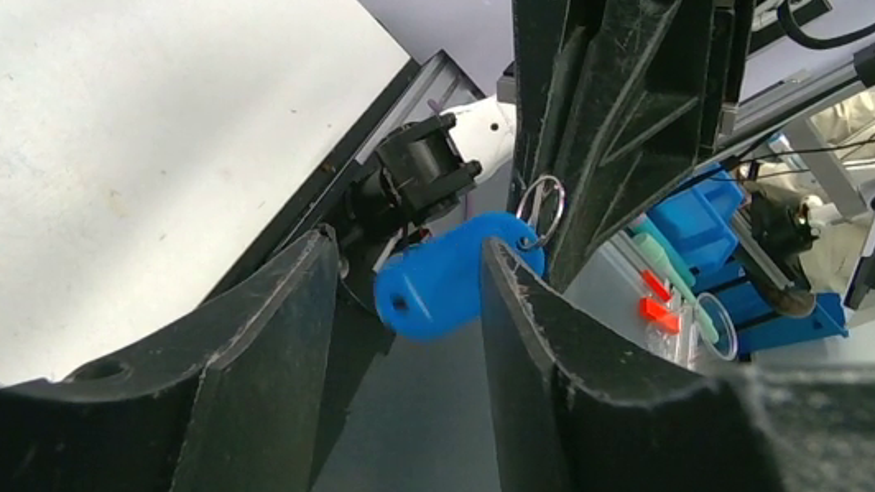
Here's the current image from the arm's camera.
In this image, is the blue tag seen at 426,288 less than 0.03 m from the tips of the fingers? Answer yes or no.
Yes.
